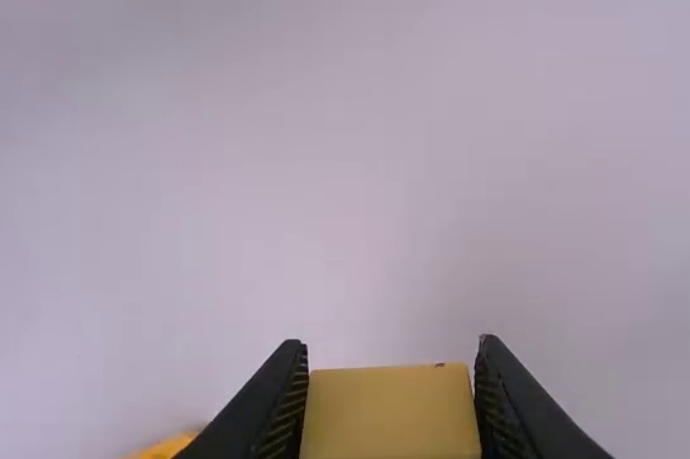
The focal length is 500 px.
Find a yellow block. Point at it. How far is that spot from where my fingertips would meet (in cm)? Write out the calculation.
Where the fingertips would meet: at (390, 366), depth: about 9.5 cm
Yellow block: at (391, 412), depth: about 8.8 cm
Ahead = object depth - fingertip depth = 8.8 - 9.5 = -0.7 cm
Right of the fingertips: about 0.0 cm
Down from the fingertips: about 0.6 cm
Total distance = sqrt(ahead^2 + right^2 + down^2) = sqrt((-0.7)^2 + 0.0^2 + 0.6^2) = 0.9 cm
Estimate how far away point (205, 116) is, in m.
0.25
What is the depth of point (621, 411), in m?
0.20
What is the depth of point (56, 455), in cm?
22.0
